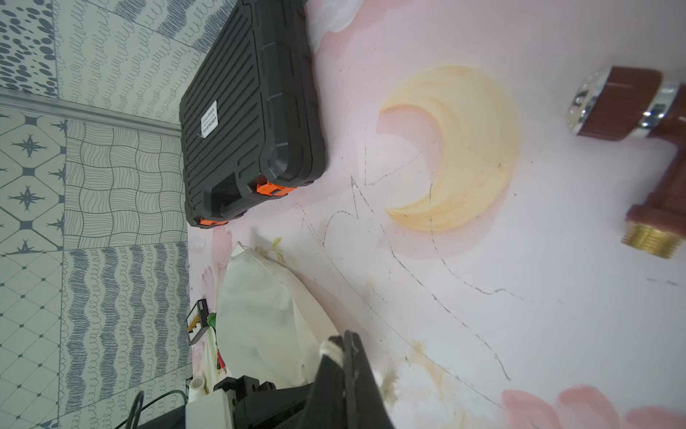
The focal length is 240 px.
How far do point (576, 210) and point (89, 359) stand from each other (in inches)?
38.15

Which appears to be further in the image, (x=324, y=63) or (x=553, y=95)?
(x=324, y=63)

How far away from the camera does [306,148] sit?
29.6 centimetres

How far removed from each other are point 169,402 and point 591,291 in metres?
0.98

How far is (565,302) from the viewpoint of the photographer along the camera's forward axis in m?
0.18

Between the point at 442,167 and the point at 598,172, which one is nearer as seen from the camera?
the point at 598,172

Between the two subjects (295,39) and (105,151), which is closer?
(295,39)

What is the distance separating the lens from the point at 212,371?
0.62 metres

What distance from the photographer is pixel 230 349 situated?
402mm

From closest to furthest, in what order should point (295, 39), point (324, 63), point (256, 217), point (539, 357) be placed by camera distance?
point (539, 357) < point (295, 39) < point (324, 63) < point (256, 217)

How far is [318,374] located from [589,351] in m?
0.21

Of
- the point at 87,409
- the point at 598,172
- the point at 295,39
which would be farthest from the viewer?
the point at 87,409

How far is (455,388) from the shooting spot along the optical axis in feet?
0.76

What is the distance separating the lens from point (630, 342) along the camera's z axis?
0.526ft

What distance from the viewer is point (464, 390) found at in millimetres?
227

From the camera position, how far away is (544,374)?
18.9cm

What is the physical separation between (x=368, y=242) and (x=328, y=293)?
0.10 meters

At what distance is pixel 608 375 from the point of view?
0.17 meters

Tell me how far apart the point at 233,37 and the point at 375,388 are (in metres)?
0.44

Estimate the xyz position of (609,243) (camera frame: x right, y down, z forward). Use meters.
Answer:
(0.178, 0.018, 0.165)

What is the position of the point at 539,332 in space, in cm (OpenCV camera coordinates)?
(15.0, 8.4, 19.0)

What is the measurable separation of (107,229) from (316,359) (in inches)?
28.70

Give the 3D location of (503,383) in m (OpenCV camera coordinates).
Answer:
(0.132, 0.130, 0.207)
